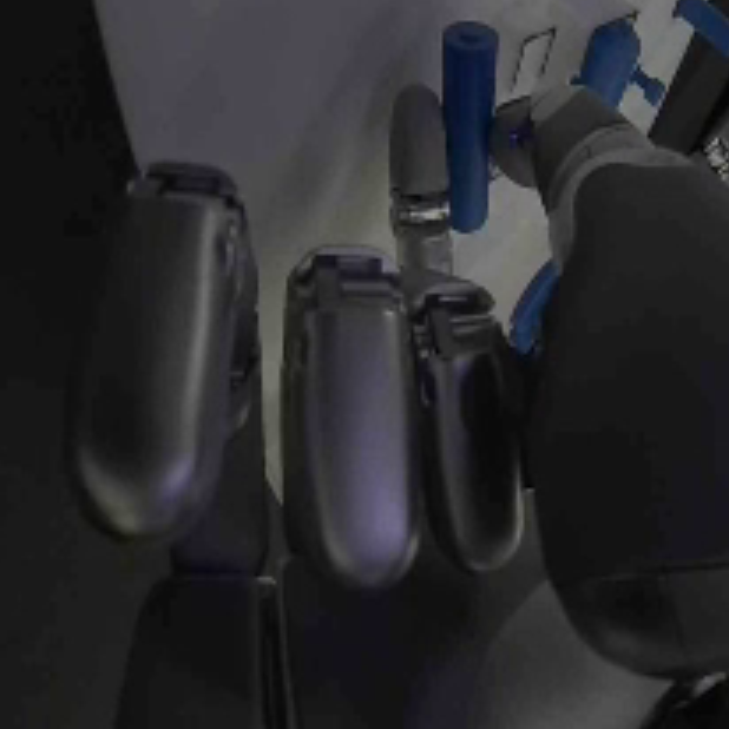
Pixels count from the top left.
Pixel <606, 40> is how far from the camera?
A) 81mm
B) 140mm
B)
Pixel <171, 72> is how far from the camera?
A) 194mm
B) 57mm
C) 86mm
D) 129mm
C)
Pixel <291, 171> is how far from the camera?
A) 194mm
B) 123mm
B)
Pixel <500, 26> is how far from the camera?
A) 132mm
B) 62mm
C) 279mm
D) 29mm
A)
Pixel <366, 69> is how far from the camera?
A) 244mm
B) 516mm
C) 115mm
C)
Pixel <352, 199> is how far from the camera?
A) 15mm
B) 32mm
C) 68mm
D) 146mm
D)
